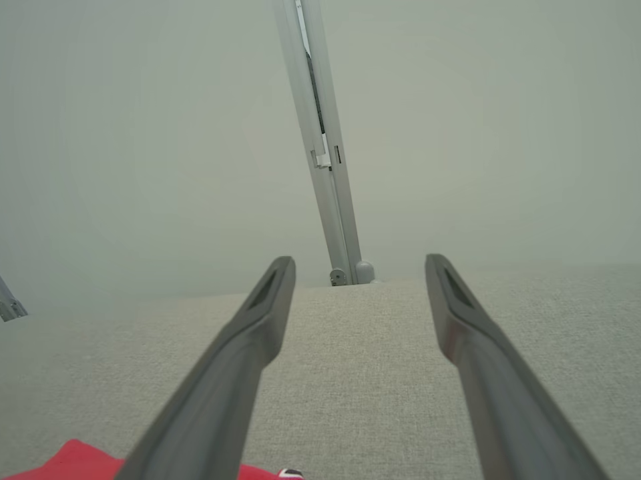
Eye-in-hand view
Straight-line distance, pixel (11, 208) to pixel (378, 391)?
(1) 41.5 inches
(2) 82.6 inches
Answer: 1
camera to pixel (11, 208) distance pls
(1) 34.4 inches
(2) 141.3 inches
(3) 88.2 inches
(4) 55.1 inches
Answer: 1
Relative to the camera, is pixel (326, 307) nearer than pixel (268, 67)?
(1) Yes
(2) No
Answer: 1
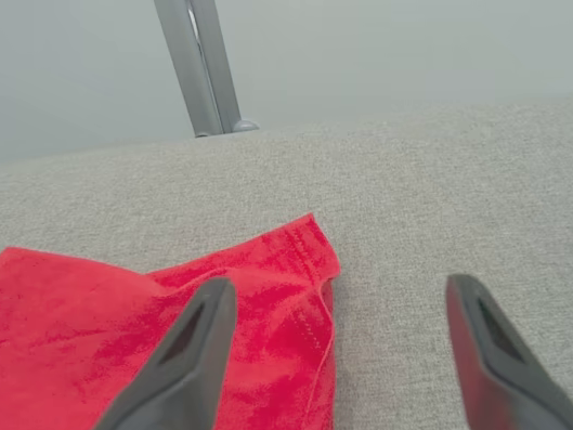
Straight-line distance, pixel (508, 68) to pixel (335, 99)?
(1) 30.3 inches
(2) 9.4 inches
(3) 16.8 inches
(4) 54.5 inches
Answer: 2
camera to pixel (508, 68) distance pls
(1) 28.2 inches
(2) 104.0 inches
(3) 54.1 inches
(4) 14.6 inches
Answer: 1
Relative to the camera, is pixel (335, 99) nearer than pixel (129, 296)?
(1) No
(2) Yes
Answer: 1
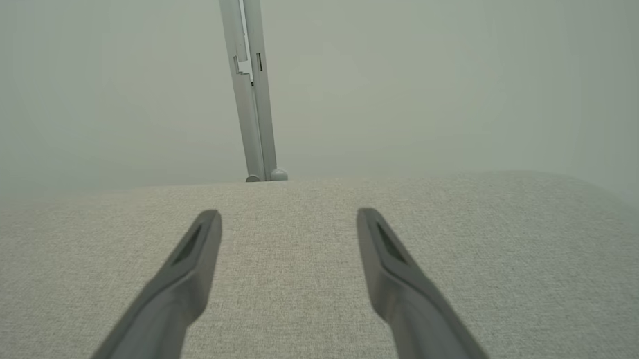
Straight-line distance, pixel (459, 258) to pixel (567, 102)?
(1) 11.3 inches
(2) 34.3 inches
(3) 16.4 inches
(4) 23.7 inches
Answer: 4
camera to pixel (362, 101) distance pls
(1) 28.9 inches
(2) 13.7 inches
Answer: 1
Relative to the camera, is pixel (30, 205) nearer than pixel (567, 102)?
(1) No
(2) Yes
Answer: 2
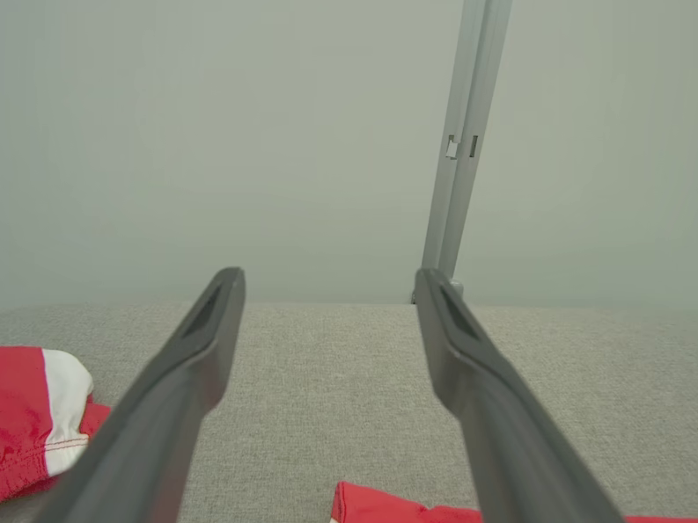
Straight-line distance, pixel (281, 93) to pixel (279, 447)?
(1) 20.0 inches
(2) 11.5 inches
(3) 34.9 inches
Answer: 1
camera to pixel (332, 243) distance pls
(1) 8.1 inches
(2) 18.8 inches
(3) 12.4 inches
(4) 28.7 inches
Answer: 4
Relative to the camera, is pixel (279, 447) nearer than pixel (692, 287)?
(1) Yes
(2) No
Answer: 1
